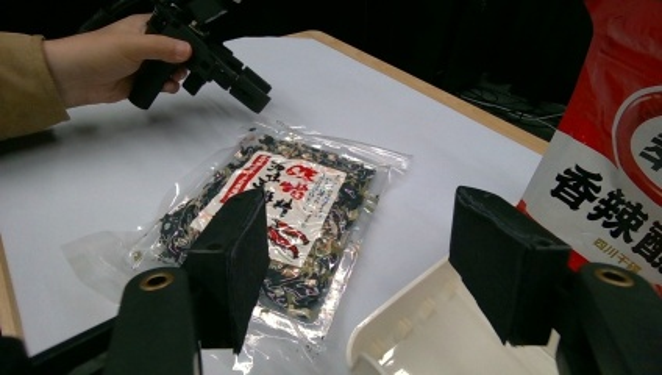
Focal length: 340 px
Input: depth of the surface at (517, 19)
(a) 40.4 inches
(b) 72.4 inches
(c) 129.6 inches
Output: (b)
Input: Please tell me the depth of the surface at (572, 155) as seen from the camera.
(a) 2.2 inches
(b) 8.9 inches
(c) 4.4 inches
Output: (b)
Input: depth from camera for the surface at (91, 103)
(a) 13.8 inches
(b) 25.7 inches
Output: (a)
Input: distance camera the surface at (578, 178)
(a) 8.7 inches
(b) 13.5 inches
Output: (a)
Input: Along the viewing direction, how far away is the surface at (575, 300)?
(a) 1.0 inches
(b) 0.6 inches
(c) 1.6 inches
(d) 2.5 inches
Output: (d)
